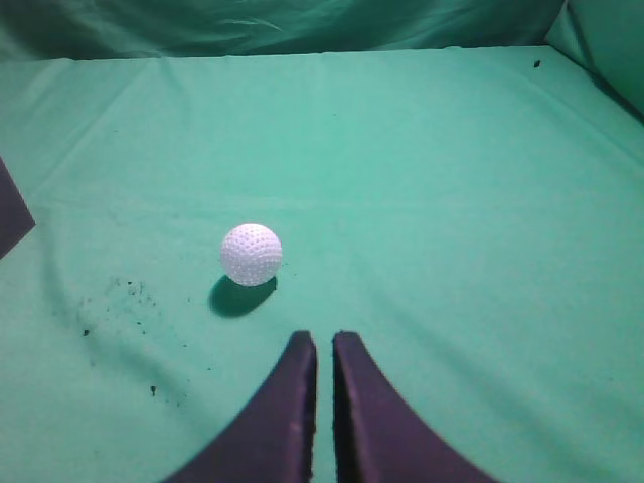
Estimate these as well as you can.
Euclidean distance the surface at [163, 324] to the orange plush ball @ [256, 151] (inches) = Not found.
